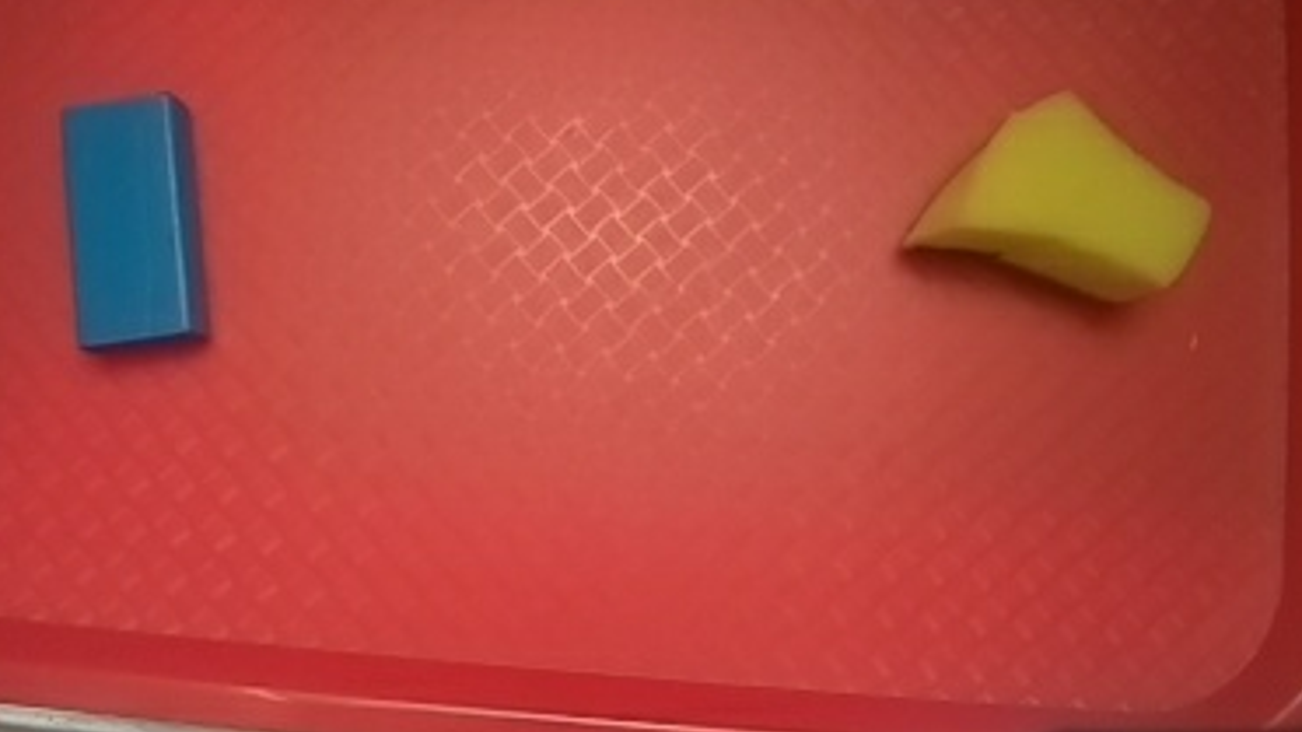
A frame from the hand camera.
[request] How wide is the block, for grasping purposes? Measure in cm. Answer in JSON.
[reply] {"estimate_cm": 3.1}
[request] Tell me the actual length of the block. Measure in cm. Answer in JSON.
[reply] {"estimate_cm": 6.3}
